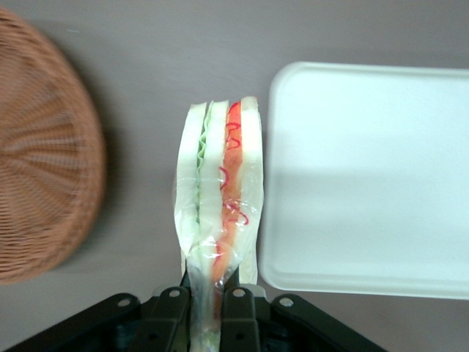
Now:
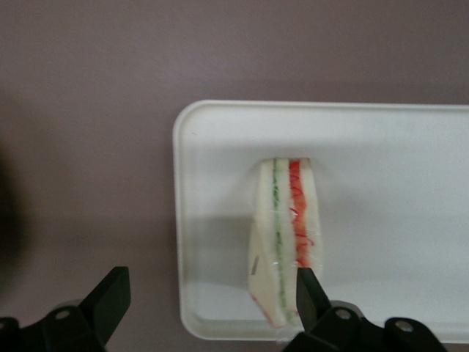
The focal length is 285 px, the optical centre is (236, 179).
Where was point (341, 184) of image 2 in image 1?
[416, 146]
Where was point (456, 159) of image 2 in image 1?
out of view
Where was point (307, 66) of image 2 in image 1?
[393, 38]
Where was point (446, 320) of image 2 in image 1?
out of view
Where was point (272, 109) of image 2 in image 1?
[360, 75]
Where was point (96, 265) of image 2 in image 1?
hidden
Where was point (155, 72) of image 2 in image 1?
[260, 38]
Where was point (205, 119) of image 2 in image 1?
[300, 82]
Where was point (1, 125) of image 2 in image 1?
[119, 82]
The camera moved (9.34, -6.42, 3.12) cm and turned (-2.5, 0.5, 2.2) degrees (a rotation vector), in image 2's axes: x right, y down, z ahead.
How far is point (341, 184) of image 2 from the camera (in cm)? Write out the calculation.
Match in image 1: (416, 146)
Lens distortion: small
With the camera's turn undone = (416, 146) rotated by (2.5, -0.5, -2.2) degrees = (412, 127)
Shift in x = 412 - 341 = 71 px
Pixels from centre = 412 - 236 = 176 px
Depth = (focal length * move right - pixels from centre * move ahead) / shift = (285 * 9.34 - 176 * 3.12) / 71 = (2661.9 - 549.12) / 71 = 2112.78 / 71 = 29.8 cm
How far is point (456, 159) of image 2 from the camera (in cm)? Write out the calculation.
Match in image 1: out of view, so can't triangulate
Depth by eye ≈ 28.5 cm
